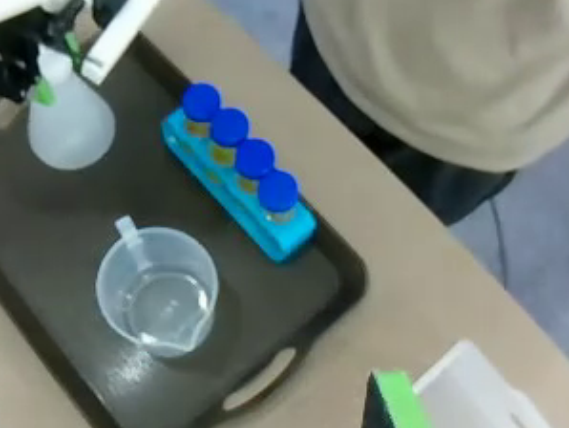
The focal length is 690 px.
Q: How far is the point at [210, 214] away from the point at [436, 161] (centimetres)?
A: Around 28.7 cm.
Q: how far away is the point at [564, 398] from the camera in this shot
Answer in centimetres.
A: I'd estimate 64.3 cm.
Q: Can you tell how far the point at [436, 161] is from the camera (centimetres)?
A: Roughly 80.3 cm.
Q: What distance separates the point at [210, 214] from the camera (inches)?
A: Roughly 26.6 in from the viewpoint.
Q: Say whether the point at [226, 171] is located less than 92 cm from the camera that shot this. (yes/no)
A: Yes.
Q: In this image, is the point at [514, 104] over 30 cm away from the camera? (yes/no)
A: Yes.
